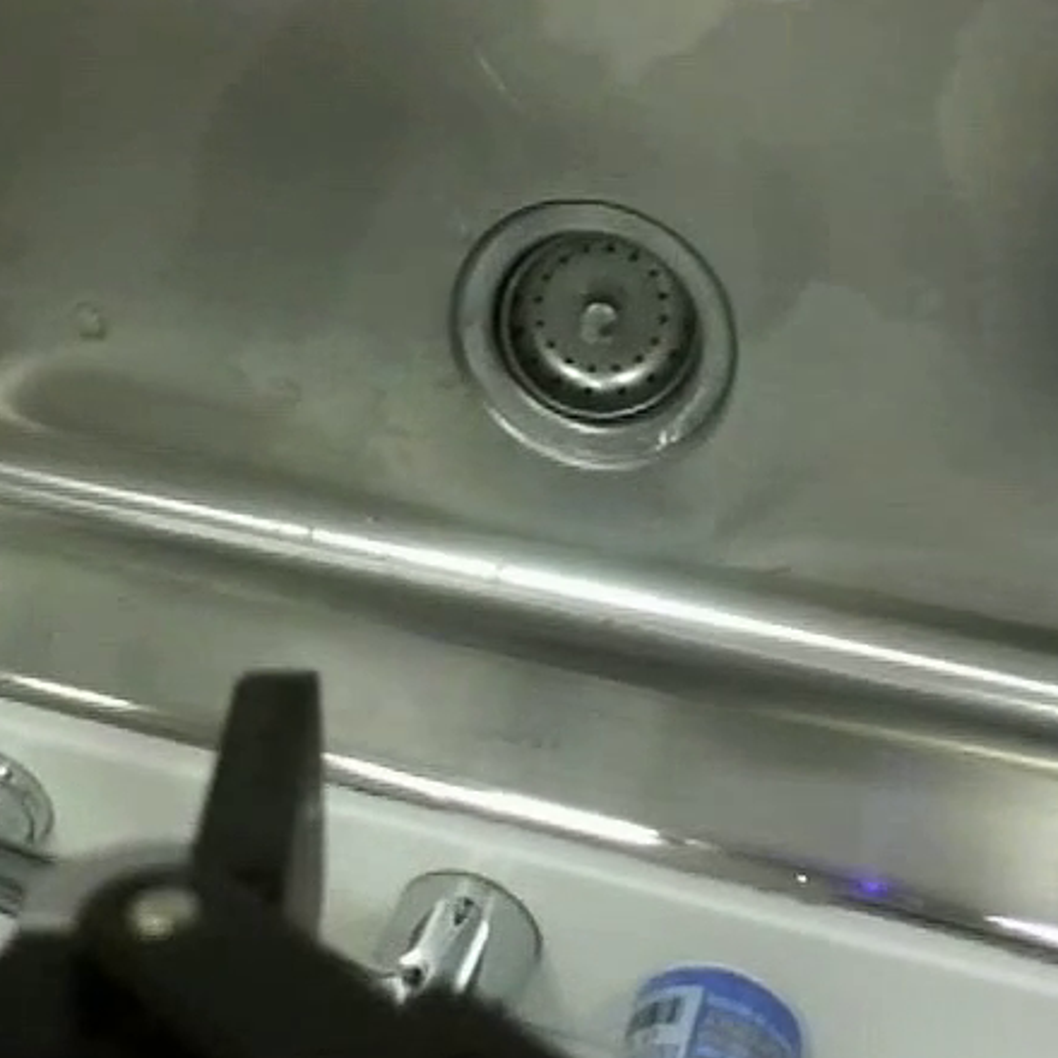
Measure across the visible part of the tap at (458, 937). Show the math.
Real span: about 6.0 cm
Endpoints: (384, 934), (540, 941)
Span in pixels = sqrt((540 - 384)^2 + (941 - 934)^2) = 156 px
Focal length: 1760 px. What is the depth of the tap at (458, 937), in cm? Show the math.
Depth = focal length * real span / span in pixels = 1760 * 6.0 / 156 = 67.7 cm
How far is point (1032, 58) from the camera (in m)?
0.591
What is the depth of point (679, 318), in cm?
69.6
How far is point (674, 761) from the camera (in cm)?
70.3
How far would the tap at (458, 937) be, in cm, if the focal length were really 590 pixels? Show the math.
Depth = focal length * real span / span in pixels = 590 * 6.0 / 156 = 22.7 cm
